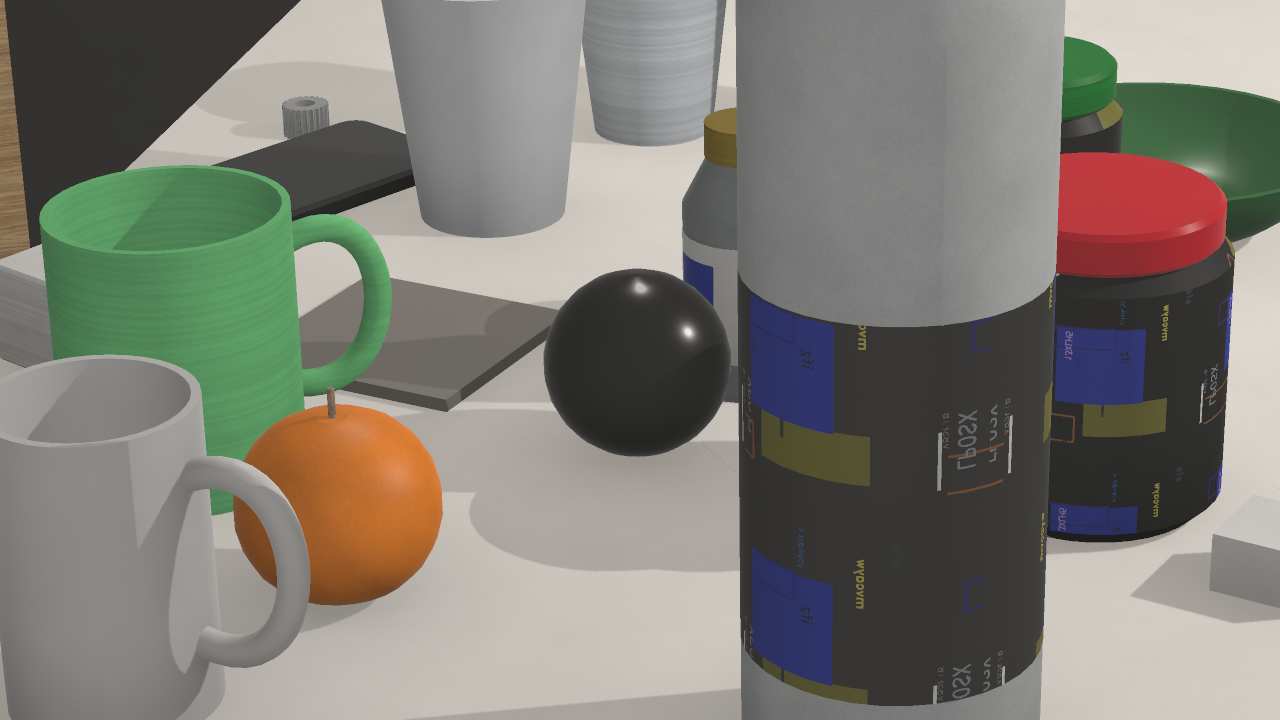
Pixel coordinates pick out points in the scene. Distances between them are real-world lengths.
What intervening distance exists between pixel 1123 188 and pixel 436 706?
28.9cm

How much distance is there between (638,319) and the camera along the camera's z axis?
1090mm

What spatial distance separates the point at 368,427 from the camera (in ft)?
3.310

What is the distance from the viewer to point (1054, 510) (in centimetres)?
105.1

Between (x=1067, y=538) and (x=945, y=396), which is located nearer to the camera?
(x=945, y=396)

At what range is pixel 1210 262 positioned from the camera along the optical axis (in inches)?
40.67

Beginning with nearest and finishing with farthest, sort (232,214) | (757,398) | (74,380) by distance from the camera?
(757,398) < (74,380) < (232,214)

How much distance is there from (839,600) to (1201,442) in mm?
225

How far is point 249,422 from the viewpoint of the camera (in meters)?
1.085

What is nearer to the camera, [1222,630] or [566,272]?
[1222,630]

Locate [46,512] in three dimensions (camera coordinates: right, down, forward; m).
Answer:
(-0.172, 0.044, 0.916)

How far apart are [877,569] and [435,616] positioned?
0.204 m

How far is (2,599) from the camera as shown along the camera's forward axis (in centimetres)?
94.3

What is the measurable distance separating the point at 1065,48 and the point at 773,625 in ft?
1.176

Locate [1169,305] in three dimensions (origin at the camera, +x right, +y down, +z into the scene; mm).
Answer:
(171, -18, 1021)

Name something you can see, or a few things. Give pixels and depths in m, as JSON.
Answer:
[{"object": "tile", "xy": [427, 341], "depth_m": 1.213}, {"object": "jar", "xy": [1137, 347], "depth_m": 1.024}]

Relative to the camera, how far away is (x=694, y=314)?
1.099 metres

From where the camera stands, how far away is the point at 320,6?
5.347ft
